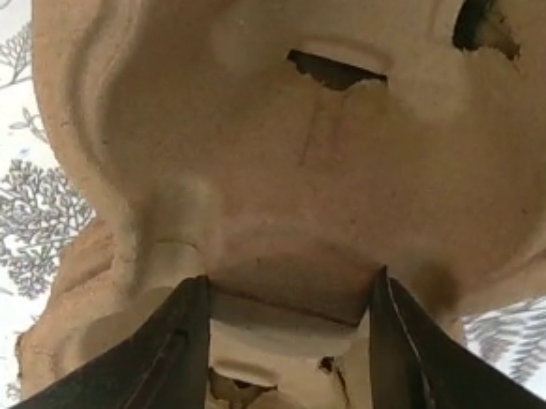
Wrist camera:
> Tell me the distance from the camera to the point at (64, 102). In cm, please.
about 13.0 cm
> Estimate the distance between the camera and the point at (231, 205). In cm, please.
about 14.7 cm
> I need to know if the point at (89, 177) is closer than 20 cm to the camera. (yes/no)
yes
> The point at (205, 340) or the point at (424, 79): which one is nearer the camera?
the point at (205, 340)
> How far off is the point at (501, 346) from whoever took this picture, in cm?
about 27.7 cm
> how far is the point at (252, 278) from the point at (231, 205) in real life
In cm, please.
about 1.6 cm
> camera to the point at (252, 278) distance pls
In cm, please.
about 15.1 cm
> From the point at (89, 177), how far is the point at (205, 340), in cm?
about 3.8 cm
